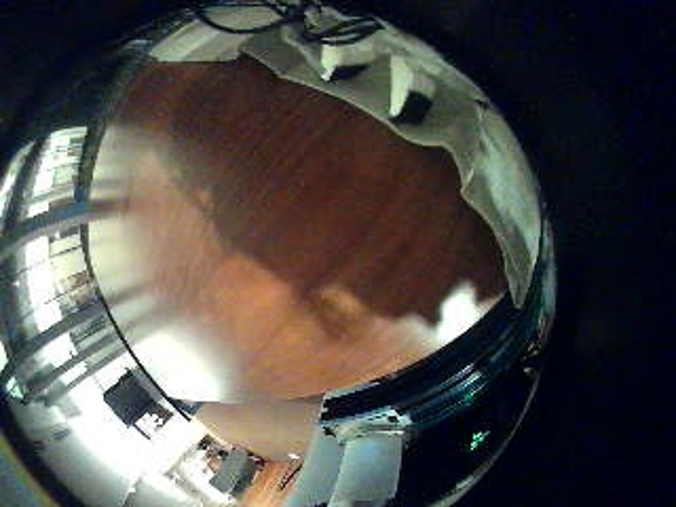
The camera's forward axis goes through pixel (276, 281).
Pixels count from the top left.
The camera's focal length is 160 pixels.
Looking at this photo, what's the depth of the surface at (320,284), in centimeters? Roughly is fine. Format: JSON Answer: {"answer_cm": 7}
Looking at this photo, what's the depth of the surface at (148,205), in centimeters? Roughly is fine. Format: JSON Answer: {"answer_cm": 11}
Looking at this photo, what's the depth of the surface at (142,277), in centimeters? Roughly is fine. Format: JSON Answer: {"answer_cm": 15}
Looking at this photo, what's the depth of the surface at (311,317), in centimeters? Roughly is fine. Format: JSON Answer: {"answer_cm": 8}
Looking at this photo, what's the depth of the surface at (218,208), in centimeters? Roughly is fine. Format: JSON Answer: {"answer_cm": 8}
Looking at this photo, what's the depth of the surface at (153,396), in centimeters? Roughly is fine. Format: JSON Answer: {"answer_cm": 75}
